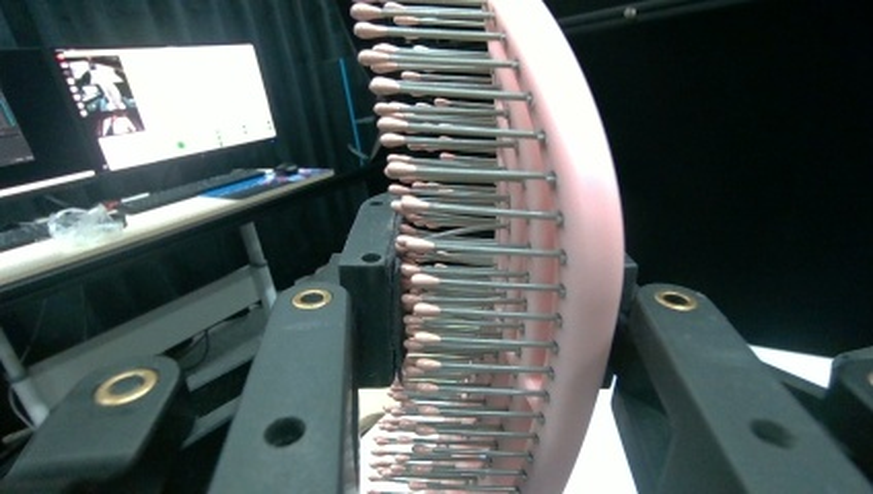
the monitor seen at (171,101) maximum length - 0.59 m
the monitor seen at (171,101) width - 0.34 m
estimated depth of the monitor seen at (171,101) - 1.45 m
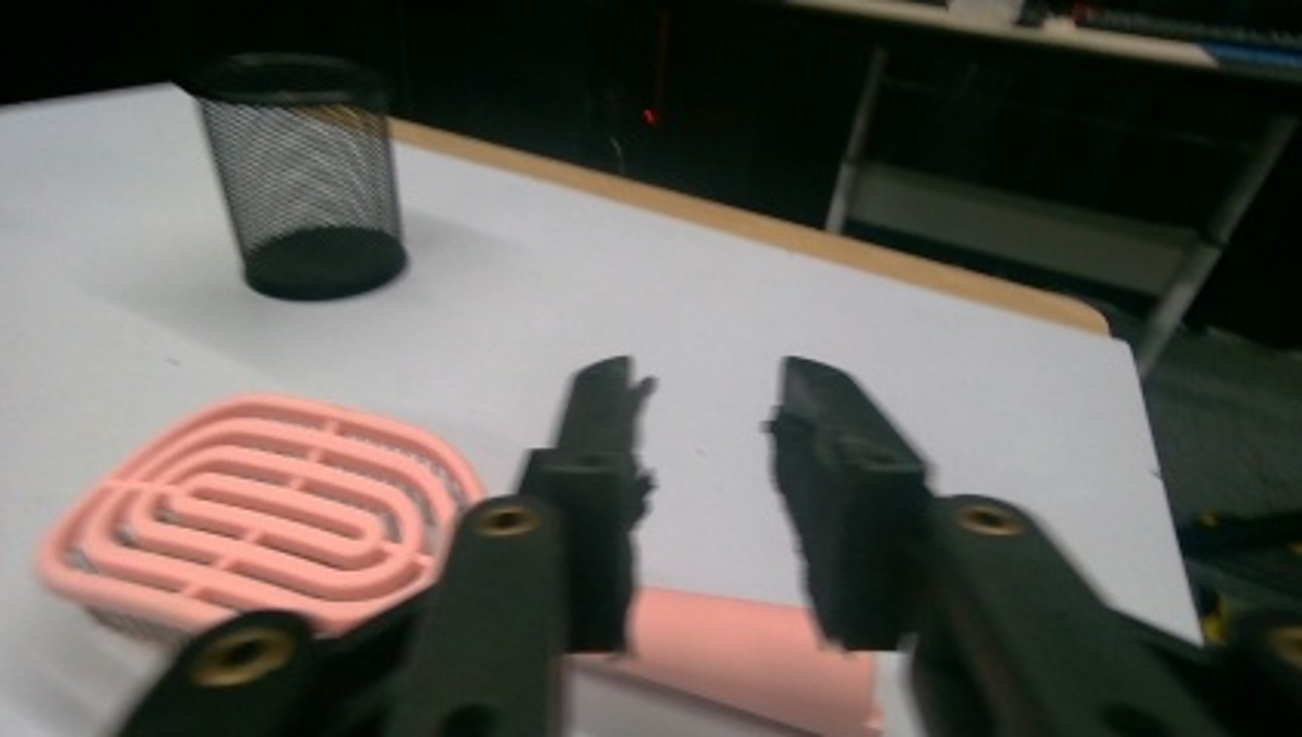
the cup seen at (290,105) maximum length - 0.12 m
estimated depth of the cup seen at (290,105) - 0.28 m
